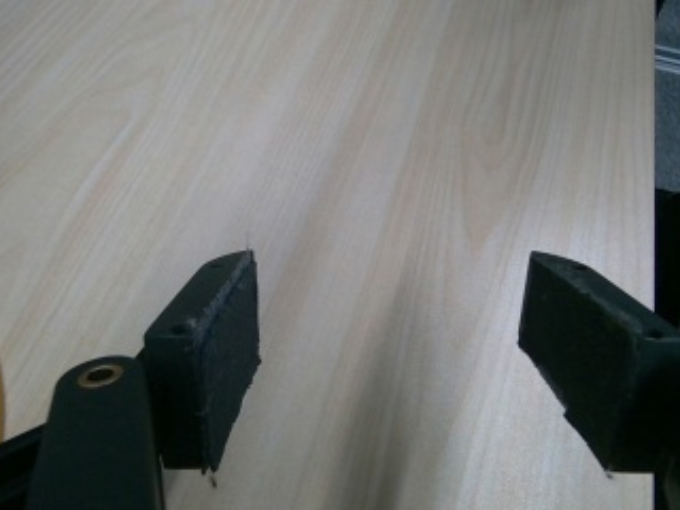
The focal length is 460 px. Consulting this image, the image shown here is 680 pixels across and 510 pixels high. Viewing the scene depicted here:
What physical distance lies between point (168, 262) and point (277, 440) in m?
0.078

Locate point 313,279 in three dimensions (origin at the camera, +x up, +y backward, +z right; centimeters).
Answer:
(-0.9, -17.3, -1.0)

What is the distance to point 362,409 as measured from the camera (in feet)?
0.498

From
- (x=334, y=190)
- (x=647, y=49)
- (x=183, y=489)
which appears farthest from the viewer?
(x=647, y=49)

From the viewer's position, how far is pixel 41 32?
0.772ft

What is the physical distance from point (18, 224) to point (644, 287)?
0.245m

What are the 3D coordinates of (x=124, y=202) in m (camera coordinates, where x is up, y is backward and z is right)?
(0.021, -0.189, -0.087)

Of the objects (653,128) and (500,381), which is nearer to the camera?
(500,381)

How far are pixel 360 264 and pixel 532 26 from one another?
6.62 inches

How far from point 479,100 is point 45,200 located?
0.193 metres

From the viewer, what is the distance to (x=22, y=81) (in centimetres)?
22.0

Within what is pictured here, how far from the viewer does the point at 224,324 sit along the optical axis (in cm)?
8.1

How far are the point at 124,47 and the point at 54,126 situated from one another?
2.17 inches

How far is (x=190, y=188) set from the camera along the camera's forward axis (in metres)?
0.192

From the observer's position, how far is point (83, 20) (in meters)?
0.240

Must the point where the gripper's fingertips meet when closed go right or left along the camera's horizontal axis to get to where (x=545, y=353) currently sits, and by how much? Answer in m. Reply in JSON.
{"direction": "right", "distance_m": 0.029}

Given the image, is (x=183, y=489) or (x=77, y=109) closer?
(x=183, y=489)

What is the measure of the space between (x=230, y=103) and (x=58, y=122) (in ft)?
0.251

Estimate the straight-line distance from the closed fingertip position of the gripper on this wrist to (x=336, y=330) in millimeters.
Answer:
56

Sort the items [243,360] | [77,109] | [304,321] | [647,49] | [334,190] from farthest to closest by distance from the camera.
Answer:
1. [647,49]
2. [77,109]
3. [334,190]
4. [304,321]
5. [243,360]

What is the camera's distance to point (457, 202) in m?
0.189

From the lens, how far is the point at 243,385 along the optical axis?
0.301 feet

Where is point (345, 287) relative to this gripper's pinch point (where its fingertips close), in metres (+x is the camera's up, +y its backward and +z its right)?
(-0.005, -0.058, -0.010)

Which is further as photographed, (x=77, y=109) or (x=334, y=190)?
(x=77, y=109)

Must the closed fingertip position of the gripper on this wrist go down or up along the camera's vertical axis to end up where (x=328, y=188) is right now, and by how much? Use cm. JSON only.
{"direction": "up", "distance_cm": 3.5}

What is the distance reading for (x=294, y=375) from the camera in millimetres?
157

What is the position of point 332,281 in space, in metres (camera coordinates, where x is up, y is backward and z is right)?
(-0.010, -0.173, -0.003)
